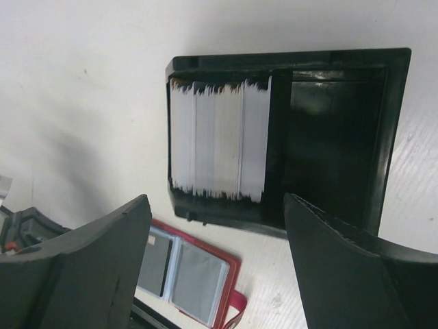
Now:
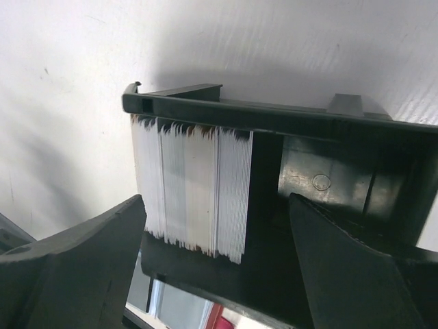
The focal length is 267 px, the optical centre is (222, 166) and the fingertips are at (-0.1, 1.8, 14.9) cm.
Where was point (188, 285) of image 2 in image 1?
[217, 218]
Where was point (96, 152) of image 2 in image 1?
[122, 140]
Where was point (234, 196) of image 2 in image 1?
[256, 138]
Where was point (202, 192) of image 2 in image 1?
[229, 142]
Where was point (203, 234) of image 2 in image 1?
[228, 180]
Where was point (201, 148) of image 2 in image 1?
[229, 102]
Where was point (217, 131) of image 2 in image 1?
[243, 85]
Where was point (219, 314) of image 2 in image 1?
[232, 287]
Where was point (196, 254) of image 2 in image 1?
[221, 200]
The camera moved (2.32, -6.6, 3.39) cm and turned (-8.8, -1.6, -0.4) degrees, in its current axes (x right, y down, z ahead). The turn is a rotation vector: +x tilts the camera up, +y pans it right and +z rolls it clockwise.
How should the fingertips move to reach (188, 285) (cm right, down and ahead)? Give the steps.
Same point in image 1: (217, 218)
Lens distortion: small
With the camera's turn undone = (217, 218) rotated by (8.8, 1.6, 0.4) degrees = (224, 176)
Shift in y = 176 - 285 = -109 px
Pixels from centre = 176 - 166 = 10 px
Depth = (focal length · move down - pixels from centre · move ahead) / shift = (267 · (-6.6) - 10 · 3.39) / (-109) = (-1762.2 - 33.9) / (-109) = -1796.1 / (-109) = 16.5 cm
Right of the camera = (x - centre x) · depth / focal length = (188 - 222) · 16.5 / 267 = -2.1 cm
Down from the camera = (y - centre y) · depth / focal length = (285 - 166) · 16.5 / 267 = 7.4 cm
Offset = (right, down, depth) - fingertips = (-2.1, 7.4, 16.5) - (-0.1, 1.8, 14.9) = (-2.0, 5.6, 1.6) cm
Between the fingers? no
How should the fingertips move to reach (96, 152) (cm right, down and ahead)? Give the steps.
Same point in image 1: (122, 140)
Lens distortion: small
With the camera's turn undone = (122, 140) rotated by (8.8, 1.6, 0.4) degrees = (128, 97)
Shift in y = 97 - 152 = -55 px
Pixels from centre = 97 - 166 = -69 px
Depth = (focal length · move down - pixels from centre · move ahead) / shift = (267 · (-6.6) - (-69) · 3.39) / (-55) = (-1762.2 - (-233.91)) / (-55) = -1528.29 / (-55) = 27.8 cm
Right of the camera ≈ -13.3 cm
Down from the camera ≈ -1.4 cm
Offset = (right, down, depth) - fingertips = (-13.3, -1.4, 27.8) - (-0.1, 1.8, 14.9) = (-13.2, -3.2, 12.9) cm
Between the fingers? no
